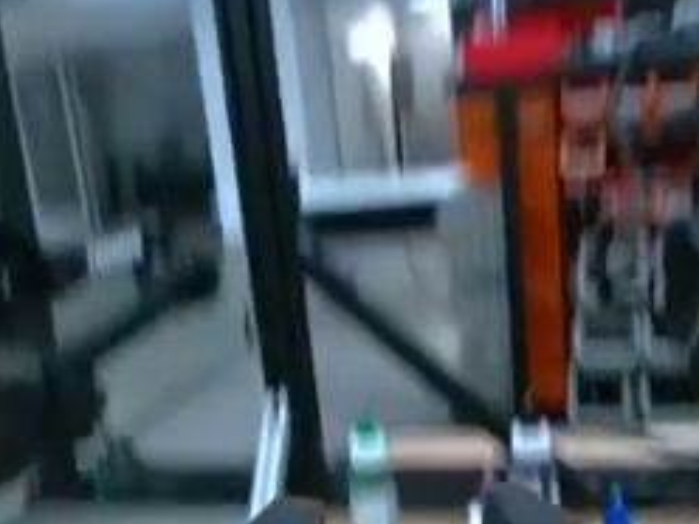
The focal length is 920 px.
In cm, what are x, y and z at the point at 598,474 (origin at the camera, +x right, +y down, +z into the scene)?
(19.9, 17.1, 72.2)

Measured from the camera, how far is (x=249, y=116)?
0.714 m

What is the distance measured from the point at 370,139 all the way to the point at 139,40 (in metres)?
1.328

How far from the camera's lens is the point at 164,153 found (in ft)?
16.242

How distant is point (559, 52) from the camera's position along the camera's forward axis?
2.593m

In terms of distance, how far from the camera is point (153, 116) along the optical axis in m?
4.870

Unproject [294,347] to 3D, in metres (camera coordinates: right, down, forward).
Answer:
(-0.046, 0.072, 0.746)

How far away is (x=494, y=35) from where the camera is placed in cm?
275.6

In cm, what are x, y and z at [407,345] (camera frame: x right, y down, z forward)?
(4.5, 6.7, 72.5)

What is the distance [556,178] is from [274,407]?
203.0cm

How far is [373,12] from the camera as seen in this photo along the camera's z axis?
16.482ft

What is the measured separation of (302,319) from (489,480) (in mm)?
209

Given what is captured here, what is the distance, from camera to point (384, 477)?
661 mm

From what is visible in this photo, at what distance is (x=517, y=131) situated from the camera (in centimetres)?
269.7

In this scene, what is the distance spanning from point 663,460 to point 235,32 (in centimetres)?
48.8

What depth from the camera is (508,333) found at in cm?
283.0
